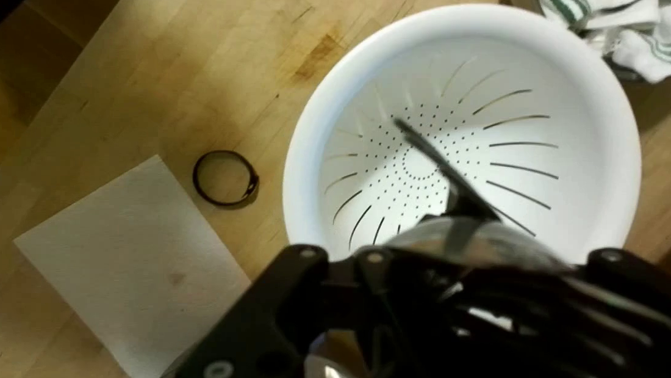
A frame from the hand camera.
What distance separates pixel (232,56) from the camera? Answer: 43.9 centimeters.
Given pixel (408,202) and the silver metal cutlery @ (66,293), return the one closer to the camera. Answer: Not in frame.
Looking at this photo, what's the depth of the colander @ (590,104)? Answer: 32.0 centimeters.
